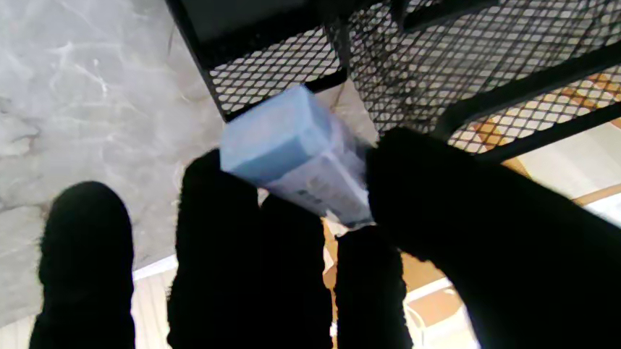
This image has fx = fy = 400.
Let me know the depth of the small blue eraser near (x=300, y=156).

Looks like 7.7 cm.

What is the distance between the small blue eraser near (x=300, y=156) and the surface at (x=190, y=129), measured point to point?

About 15.8 cm.

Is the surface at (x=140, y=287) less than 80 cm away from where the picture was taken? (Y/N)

Y

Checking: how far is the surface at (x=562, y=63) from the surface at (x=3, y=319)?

~45.7 cm

